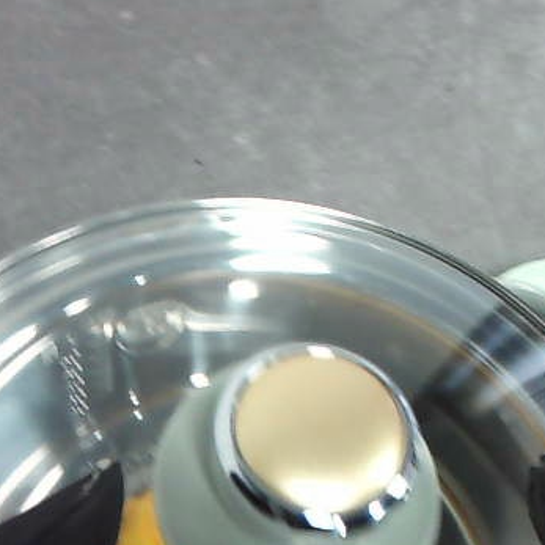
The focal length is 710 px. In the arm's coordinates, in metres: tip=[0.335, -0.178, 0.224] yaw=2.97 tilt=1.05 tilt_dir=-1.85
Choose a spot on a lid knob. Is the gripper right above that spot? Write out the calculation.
Lid knob: at (318, 464)
Going straight down, the gripper lands at: (313, 523)
Gap right in the picture ≈ 0.000 m
Gap up in the picture ≈ 0.011 m
Picture right, in the arm's axes = (cos(yaw), sin(yaw)) = (cos(2.97), sin(2.97)) = (-0.985, 0.171)
Picture up, in the arm's axes = (-sin(yaw), cos(yaw)) = (-0.171, -0.985)
Move = gap right * picture right + gap up * picture up = 0.000 * (-0.985, 0.171) + 0.011 * (-0.171, -0.985) = (-0.002, -0.011) m
Goal = tip + move = (0.335, -0.178) + (-0.002, -0.011) = (0.333, -0.189) m
Length of the move = sqrt((-0.002)^2 + (-0.011)^2) = 0.011 m
Lined up (within 0.02 m)? 0.011 < 0.02, so yes
